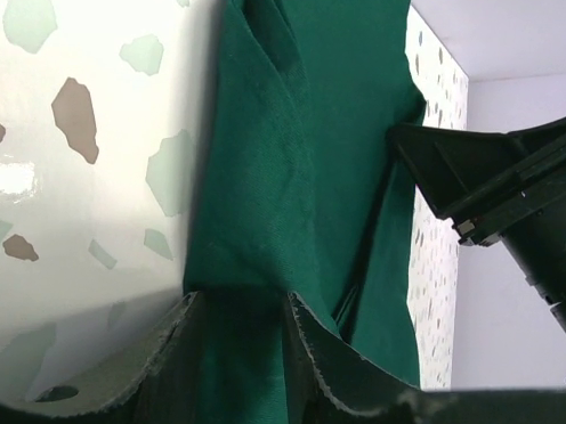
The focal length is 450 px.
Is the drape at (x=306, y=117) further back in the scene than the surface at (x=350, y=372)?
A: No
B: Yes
B
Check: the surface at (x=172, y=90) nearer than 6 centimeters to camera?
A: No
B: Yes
A
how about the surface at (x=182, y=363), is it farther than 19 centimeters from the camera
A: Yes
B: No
B
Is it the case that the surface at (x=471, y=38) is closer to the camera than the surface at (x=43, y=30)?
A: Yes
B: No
B
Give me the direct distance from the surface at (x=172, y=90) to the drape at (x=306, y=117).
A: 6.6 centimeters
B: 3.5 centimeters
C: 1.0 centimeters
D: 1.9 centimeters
A
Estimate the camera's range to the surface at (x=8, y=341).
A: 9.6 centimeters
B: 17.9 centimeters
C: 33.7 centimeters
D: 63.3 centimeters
A
